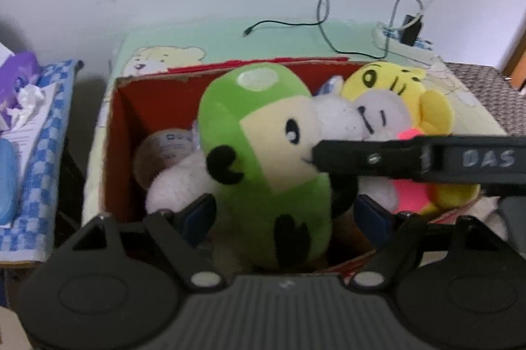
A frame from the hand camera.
Operator: If depth is the z coordinate along the optical axis, pointing away from the lens, is the depth of the green plush higher than that of the power strip?
Robot: no
Operator: With image rows numbered from the top starting at zero, is the row number of the power strip smaller than that of the green plush?
Robot: yes
Operator: Which side of the green plush is the midpoint between the green plush and the power strip, left or right?
Robot: right
Operator: If a detector's box slid from the green plush onto the power strip by mistake, did it slide right or left?
Robot: right
Operator: Mirror this picture across its horizontal midline: is the red cardboard box at (131, 114) now left or right of centre?
Robot: left
Operator: Suppose the image is mirrored top-to-bottom; is the power strip then positioned lower in it than the green plush?
Robot: yes
